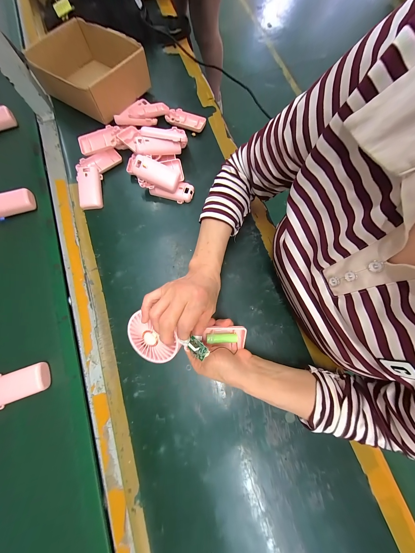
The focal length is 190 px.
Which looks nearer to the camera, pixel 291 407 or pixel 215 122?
pixel 291 407

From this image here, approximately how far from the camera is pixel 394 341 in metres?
0.181

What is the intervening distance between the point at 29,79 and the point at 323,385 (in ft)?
2.708

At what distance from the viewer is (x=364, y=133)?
0.160 m

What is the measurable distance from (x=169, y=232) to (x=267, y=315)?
260 millimetres

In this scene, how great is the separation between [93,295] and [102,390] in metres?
0.164

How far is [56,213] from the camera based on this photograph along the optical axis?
391 millimetres

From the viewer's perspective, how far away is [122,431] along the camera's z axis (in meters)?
0.296

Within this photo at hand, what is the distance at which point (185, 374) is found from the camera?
1.054 ft

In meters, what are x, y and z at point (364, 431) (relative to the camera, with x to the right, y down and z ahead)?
(0.203, 0.200, 0.239)

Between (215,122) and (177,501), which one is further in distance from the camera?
(215,122)

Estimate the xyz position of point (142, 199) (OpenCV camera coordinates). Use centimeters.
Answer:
(-14.4, -17.1, 41.2)

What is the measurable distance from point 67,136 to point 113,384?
0.578 meters

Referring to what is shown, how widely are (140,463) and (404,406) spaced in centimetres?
36.6

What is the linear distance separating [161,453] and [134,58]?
2.548ft

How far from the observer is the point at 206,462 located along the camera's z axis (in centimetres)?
29.4

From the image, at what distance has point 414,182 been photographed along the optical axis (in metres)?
0.139

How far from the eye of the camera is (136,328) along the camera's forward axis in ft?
0.915

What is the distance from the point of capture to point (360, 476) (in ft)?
0.983

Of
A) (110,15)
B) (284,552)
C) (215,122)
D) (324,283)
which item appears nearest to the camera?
(324,283)

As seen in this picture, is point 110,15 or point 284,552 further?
point 110,15

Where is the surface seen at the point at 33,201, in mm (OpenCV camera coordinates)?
(-368, -160, 393)

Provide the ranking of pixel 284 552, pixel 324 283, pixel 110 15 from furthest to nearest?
pixel 110 15, pixel 284 552, pixel 324 283
